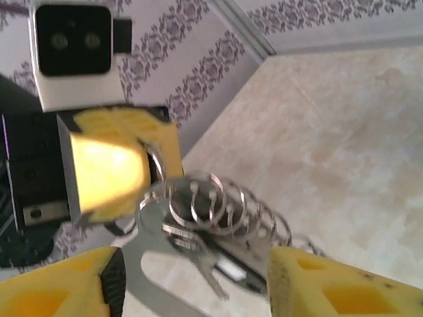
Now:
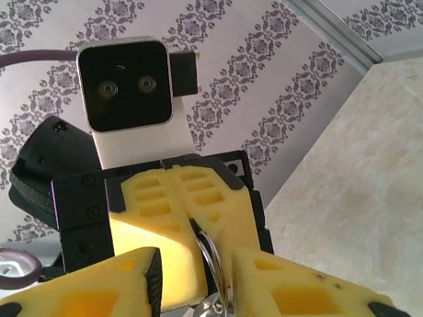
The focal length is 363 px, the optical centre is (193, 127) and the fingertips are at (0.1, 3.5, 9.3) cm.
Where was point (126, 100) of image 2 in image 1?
[73, 52]
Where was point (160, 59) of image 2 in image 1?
[106, 21]
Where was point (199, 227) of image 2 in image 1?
[143, 142]
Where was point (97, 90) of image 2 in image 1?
[50, 40]
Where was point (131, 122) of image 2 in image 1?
[76, 71]
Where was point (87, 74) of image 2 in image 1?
[42, 27]
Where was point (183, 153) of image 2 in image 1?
[117, 103]
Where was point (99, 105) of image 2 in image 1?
[49, 50]
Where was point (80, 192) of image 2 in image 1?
[28, 128]
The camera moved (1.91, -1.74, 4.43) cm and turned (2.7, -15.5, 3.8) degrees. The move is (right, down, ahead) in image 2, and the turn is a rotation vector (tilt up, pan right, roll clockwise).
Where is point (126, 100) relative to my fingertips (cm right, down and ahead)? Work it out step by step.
Match in image 1: (73, 52)
Lens distortion: small
Without the rotation = (73, 52) rotated by (-2.7, 15.5, -3.8) degrees = (172, 78)
Disparity in x = 172 − 126 = 46 px
Pixels from centre = 172 − 193 = -21 px
Depth = (focal length × move right − pixels from centre × move ahead) / disparity = (363 × 1.91 − (-21) × 4.43) / 46 = (693.33 − (-93.03)) / 46 = 786.36 / 46 = 17.1 cm
Right of the camera = (x − centre x) × depth / focal length = (126 − 193) × 17.1 / 363 = -3.2 cm
Down from the camera = (y − centre y) × depth / focal length = (100 − 127) × 17.1 / 363 = -1.3 cm
From the fingertips = (right, down, depth) − fingertips = (-3.2, -1.3, 17.1) − (0.1, 3.5, 9.3) = (-3.3, -4.8, 7.8) cm
Between the fingers? no
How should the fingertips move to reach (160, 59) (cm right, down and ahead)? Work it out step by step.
Match in image 1: (106, 21)
Lens distortion: small
Without the rotation = (106, 21) rotated by (-2.7, 15.5, -3.8) degrees = (200, 45)
Disparity in x = 200 − 160 = 40 px
Pixels from centre = 200 − 193 = 7 px
Depth = (focal length × move right − pixels from centre × move ahead) / disparity = (363 × 1.91 − 7 × 4.43) / 40 = (693.33 − 31.01) / 40 = 662.32 / 40 = 16.6 cm
Right of the camera = (x − centre x) × depth / focal length = (160 − 193) × 16.6 / 363 = -1.5 cm
Down from the camera = (y − centre y) × depth / focal length = (59 − 127) × 16.6 / 363 = -3.1 cm
From the fingertips = (right, down, depth) − fingertips = (-1.5, -3.1, 16.6) − (0.1, 3.5, 9.3) = (-1.6, -6.6, 7.3) cm
Between the fingers? no
